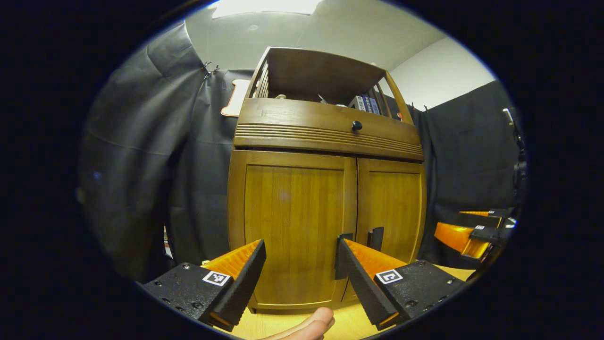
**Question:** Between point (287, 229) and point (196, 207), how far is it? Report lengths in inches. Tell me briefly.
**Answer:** Approximately 21.9 inches.

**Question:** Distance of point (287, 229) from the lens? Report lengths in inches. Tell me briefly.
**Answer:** Roughly 10.0 inches from the viewpoint.

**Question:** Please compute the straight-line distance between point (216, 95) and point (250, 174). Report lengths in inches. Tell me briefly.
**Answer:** It's about 31.7 inches.

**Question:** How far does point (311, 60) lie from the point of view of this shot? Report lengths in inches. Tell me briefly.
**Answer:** Estimated at 19.4 inches.

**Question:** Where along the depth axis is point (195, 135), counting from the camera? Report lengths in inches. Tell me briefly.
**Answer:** That's 24.3 inches.

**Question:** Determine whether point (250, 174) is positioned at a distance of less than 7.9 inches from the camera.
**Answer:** Nope

